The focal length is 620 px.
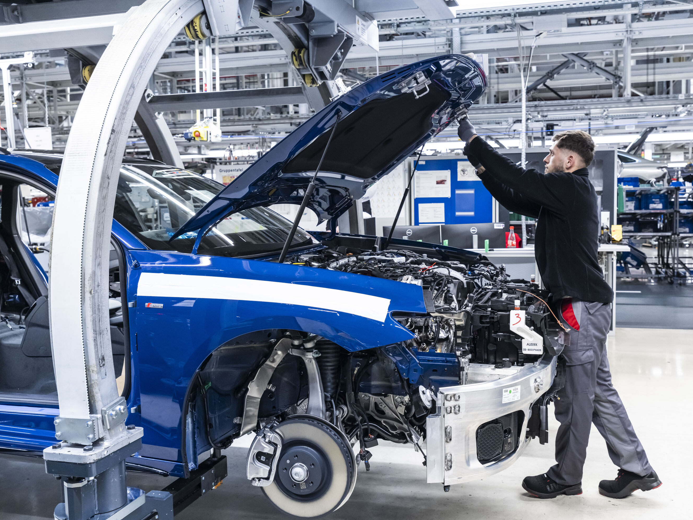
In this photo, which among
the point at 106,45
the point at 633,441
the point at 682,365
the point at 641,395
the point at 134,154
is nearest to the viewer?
the point at 633,441

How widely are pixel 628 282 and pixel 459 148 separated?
208 inches

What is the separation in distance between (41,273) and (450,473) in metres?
2.79

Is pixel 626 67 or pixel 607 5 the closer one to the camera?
pixel 607 5

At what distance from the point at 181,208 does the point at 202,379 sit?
99 cm

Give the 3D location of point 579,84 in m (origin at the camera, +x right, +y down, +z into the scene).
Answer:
(4.87, -3.66, 12.88)

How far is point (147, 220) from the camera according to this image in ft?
9.15

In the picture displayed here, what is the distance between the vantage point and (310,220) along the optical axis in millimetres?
8447

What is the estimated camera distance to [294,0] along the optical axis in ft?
9.46

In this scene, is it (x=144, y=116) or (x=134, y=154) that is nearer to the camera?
(x=144, y=116)

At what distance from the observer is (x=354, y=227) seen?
15.9 ft

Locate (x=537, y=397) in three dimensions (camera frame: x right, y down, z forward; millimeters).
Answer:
(755, 542, 2448)

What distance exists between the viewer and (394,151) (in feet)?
10.4

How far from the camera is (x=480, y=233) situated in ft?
23.7

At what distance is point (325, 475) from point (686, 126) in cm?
1372

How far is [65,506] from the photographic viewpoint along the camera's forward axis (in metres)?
1.96

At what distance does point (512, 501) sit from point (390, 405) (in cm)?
98

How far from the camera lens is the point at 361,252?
10.9 ft

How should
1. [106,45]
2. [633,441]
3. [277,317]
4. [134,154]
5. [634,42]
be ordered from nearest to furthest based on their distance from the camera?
[277,317]
[633,441]
[106,45]
[634,42]
[134,154]

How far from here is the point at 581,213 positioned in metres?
2.90

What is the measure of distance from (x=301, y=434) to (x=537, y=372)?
3.13 feet

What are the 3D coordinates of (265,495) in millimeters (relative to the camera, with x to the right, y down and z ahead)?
(-318, 924, 2446)

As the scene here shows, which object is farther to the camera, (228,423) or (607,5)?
(607,5)
